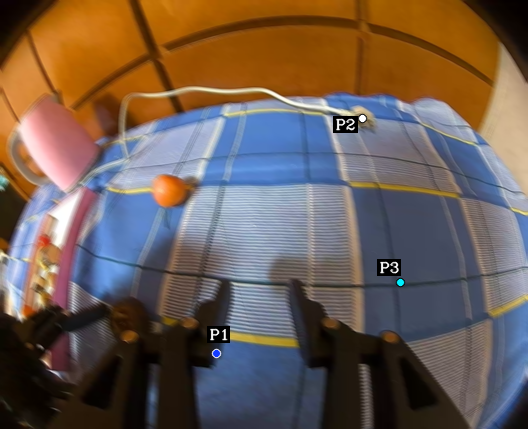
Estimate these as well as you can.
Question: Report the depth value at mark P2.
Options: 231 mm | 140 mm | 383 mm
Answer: 231 mm

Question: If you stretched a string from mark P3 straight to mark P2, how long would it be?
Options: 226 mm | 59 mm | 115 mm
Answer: 226 mm

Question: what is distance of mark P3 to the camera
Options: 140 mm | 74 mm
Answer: 140 mm

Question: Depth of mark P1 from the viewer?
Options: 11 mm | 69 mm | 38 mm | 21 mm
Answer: 69 mm

